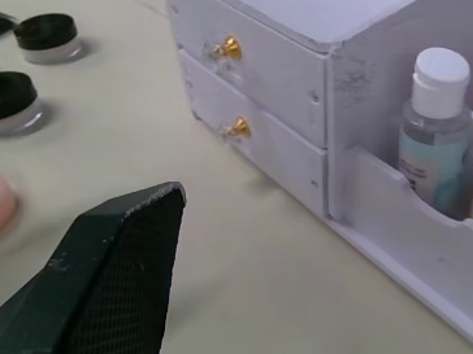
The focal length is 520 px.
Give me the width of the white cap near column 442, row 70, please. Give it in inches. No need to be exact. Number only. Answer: 1
